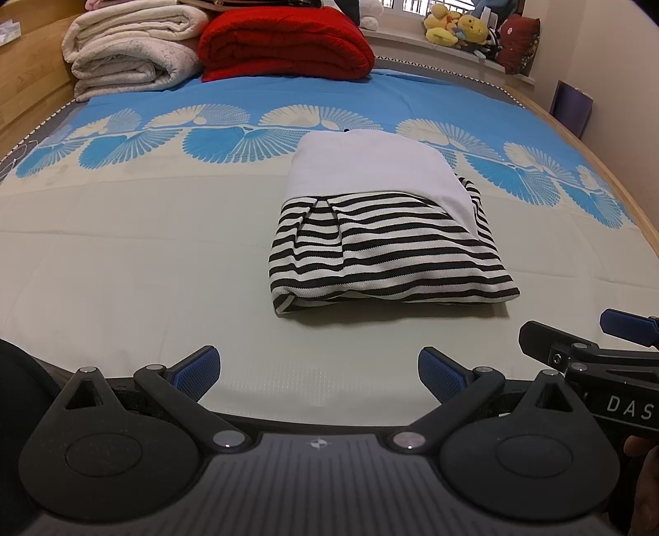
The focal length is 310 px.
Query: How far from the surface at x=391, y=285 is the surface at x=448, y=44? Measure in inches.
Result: Approx. 59.4 inches
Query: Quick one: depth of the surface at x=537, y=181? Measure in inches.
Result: Approx. 22.7 inches
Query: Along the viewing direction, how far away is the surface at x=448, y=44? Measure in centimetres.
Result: Approx. 110.3 centimetres
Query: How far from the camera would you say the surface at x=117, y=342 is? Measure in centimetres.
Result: Approx. 27.3 centimetres
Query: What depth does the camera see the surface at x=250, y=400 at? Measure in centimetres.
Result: Approx. 25.7 centimetres
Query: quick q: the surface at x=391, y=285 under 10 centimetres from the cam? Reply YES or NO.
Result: NO
